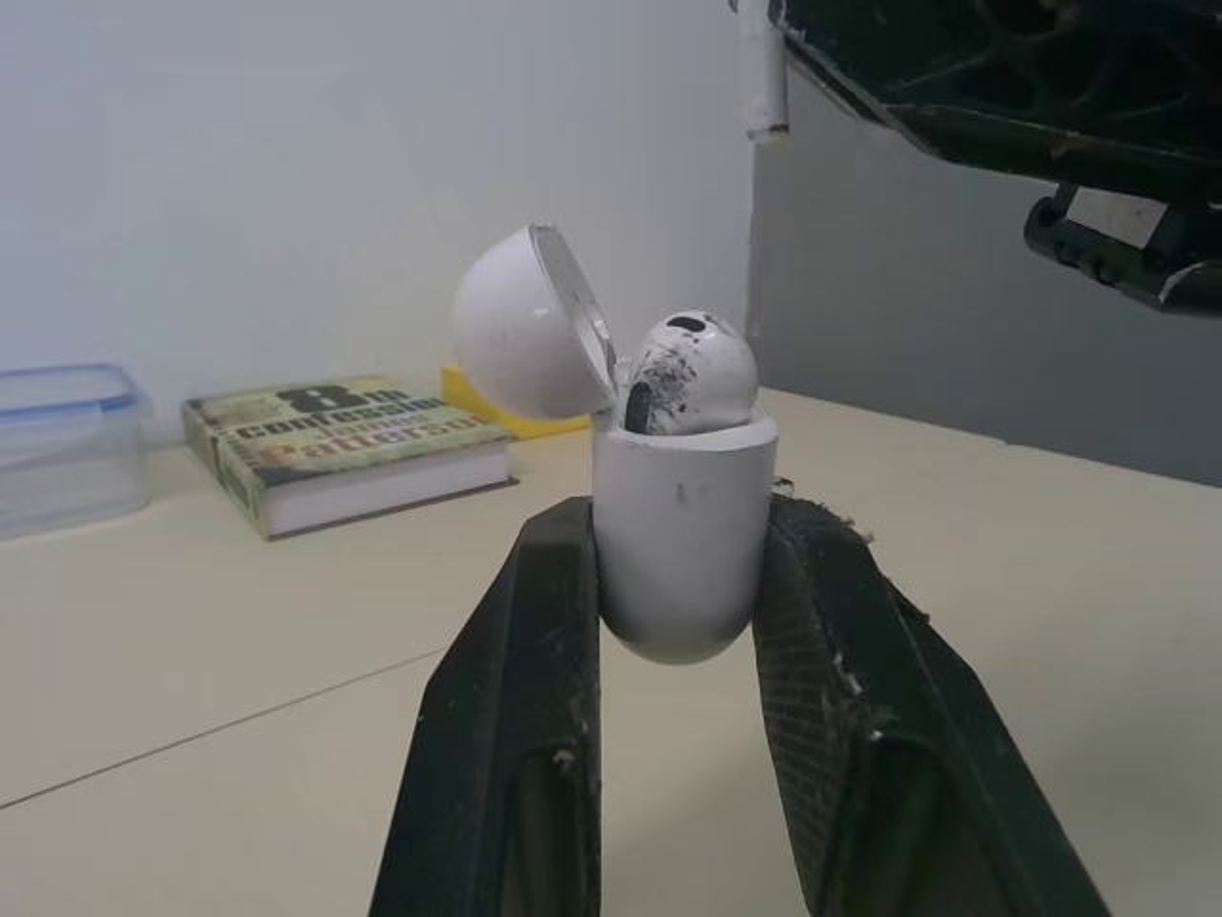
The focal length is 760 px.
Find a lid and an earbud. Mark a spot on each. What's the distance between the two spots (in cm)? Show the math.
Lid: at (531, 342), depth ~ 7.3 cm
Earbud: at (694, 383), depth ~ 7.8 cm
Difference in the image plane ~ 1.7 cm
Depth difference = 7.8 - 7.3 = 0.5 cm
Distance = sqrt(difference in the image plane**2 + depth difference**2) = sqrt(1.7**2 + 0.5**2) = 1.8 cm
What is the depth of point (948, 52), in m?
0.07
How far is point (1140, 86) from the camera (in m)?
0.07
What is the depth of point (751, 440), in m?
0.08
